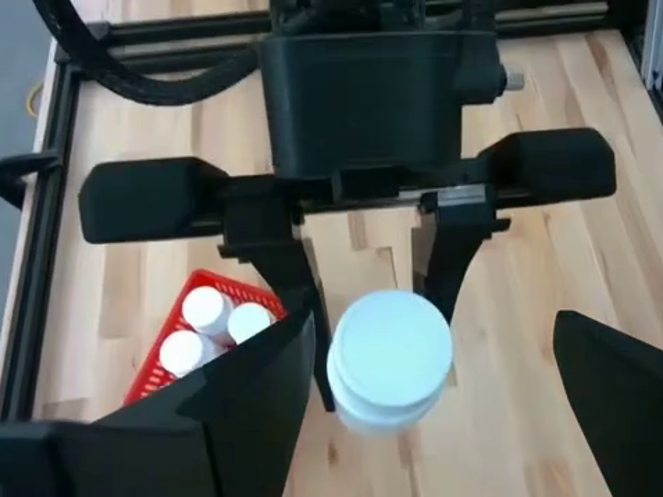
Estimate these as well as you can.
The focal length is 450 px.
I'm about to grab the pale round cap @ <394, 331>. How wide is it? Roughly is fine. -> about 0.03 meters
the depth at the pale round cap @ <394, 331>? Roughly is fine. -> about 0.13 meters
